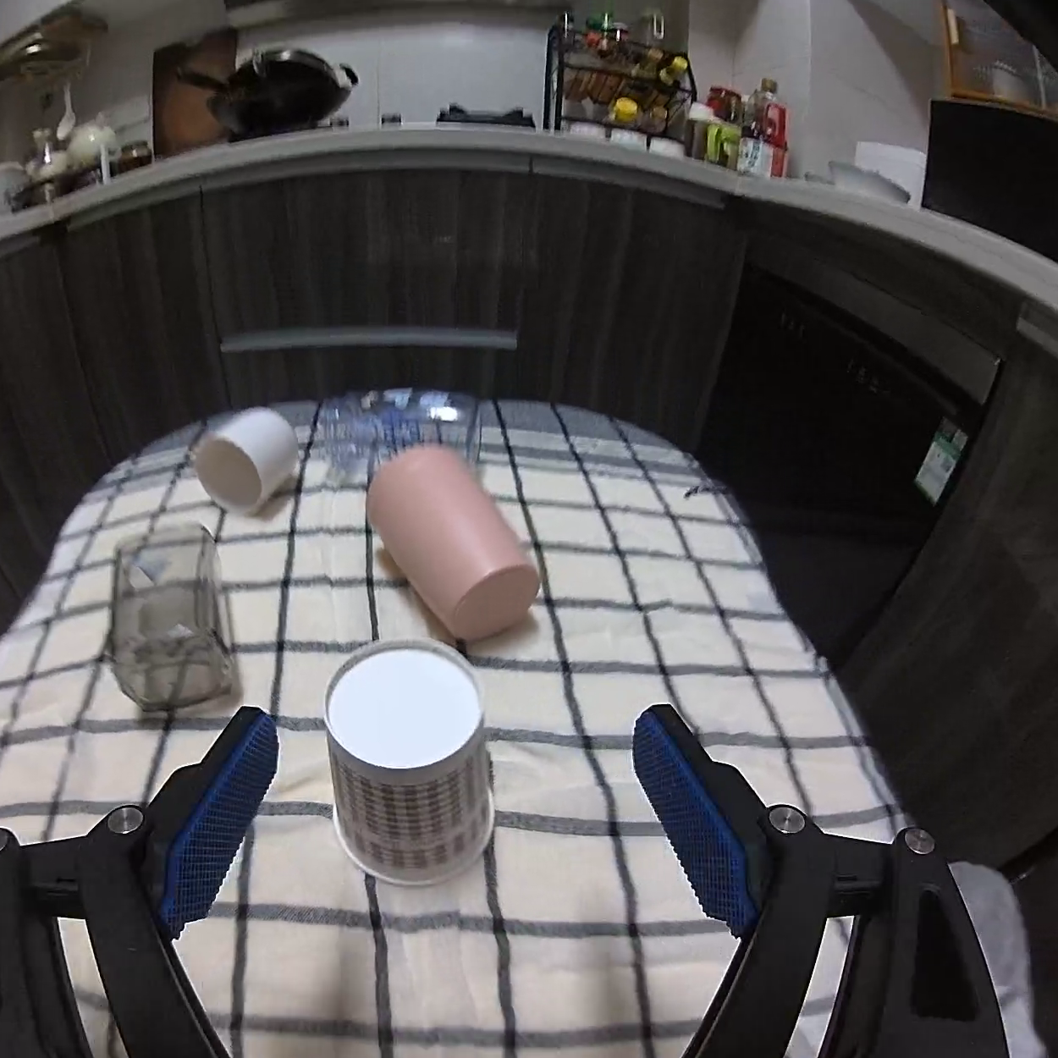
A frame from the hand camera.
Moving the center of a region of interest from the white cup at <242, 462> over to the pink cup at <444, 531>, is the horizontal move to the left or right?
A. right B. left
A
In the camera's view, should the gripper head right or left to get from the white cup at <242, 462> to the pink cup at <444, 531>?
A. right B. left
A
